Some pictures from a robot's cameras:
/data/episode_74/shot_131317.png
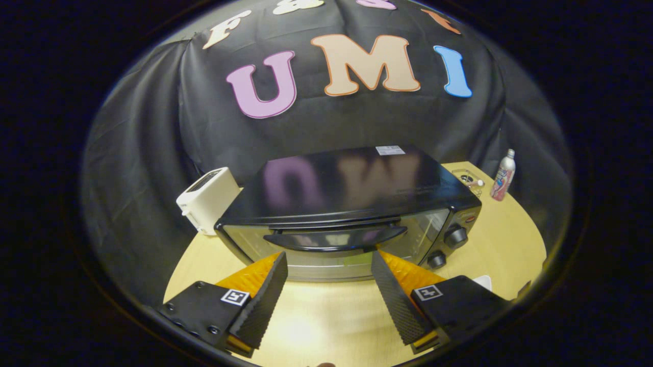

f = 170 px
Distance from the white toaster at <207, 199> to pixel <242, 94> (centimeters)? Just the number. 48.7
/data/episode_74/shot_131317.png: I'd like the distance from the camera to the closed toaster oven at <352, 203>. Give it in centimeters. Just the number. 17.7
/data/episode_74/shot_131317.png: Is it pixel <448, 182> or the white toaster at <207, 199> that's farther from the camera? white toaster at <207, 199>
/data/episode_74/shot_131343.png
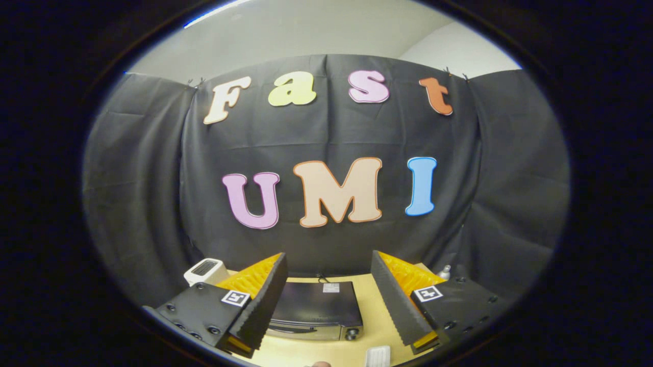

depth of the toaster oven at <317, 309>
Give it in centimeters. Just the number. 33.2
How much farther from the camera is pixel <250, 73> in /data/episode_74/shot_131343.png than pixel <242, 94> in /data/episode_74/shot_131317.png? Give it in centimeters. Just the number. 13.8
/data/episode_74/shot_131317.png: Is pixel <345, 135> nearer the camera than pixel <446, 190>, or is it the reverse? pixel <446, 190>
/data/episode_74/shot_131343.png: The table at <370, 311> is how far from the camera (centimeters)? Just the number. 47.2
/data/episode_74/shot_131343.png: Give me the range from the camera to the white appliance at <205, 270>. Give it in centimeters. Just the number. 49.3
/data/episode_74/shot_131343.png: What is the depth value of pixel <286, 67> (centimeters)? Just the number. 64.3
